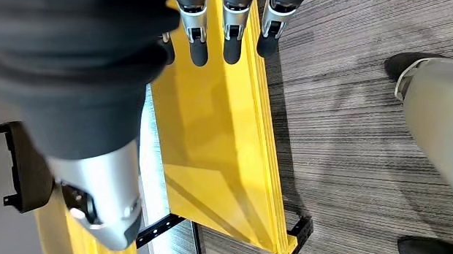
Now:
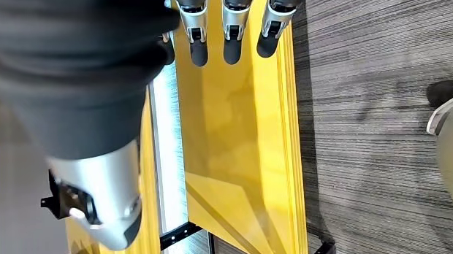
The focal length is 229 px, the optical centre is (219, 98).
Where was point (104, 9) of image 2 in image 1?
on the gripper
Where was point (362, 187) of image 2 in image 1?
[332, 160]
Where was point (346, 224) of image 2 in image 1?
[321, 197]
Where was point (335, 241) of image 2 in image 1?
[312, 215]
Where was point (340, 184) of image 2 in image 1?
[312, 160]
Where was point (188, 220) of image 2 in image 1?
[170, 212]
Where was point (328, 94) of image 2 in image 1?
[297, 75]
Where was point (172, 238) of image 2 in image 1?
[154, 231]
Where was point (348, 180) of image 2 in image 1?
[320, 156]
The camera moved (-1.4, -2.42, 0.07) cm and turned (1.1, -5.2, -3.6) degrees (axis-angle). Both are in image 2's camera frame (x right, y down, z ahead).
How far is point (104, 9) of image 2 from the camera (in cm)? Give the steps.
In image 1: it moves with the camera, so can't triangulate
Depth by eye: about 4.7 cm
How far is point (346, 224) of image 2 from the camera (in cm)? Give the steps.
In image 1: (321, 197)
Lens distortion: small
Without the rotation = (321, 197) rotated by (-1.1, 5.2, 3.6) degrees = (341, 214)
Shift in y = 214 - 224 = -10 px
Pixels from centre = 214 - 98 = 116 px
Depth = (focal length * move down - pixels from centre * move ahead) / shift = (229 * (-2.42) - 116 * 0.07) / (-10) = (-554.18 - 8.12) / (-10) = -562.3 / (-10) = 56.2 cm
